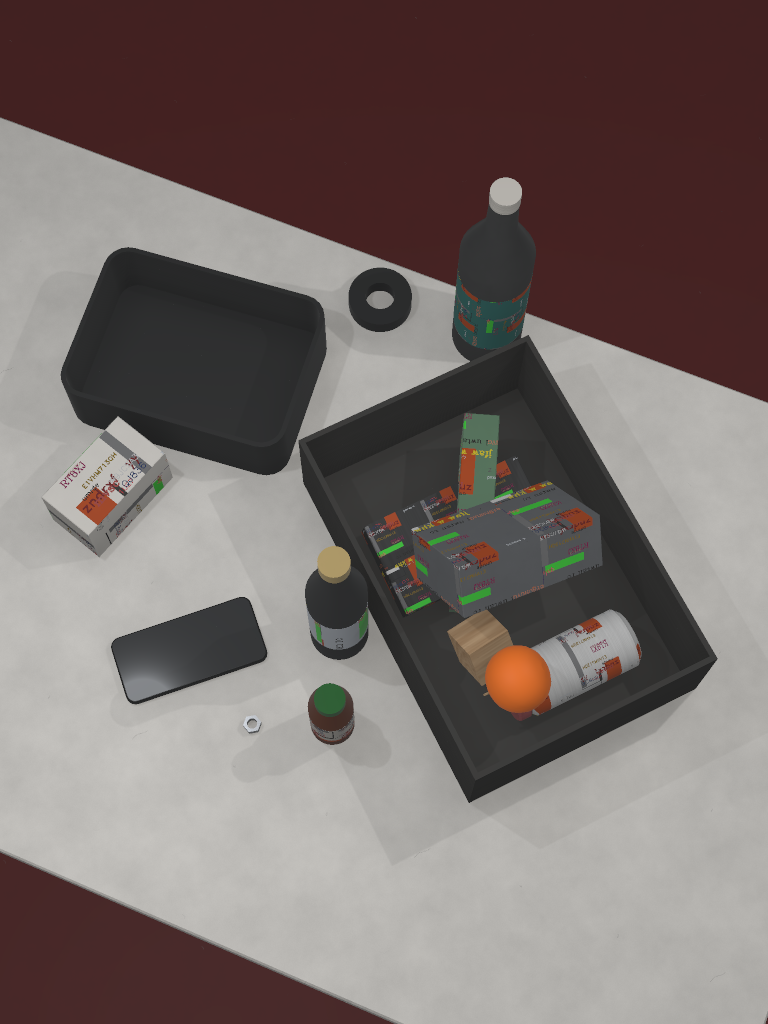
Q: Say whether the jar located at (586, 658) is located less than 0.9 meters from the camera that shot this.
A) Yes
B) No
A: B
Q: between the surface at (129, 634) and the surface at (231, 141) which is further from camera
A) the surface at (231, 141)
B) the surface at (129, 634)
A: A
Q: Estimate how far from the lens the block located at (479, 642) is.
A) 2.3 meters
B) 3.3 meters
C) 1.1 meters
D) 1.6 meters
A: D
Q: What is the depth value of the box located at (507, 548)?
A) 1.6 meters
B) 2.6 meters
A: A
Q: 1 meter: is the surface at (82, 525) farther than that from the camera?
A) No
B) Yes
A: B
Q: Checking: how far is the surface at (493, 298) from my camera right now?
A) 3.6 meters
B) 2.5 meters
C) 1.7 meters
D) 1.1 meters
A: C
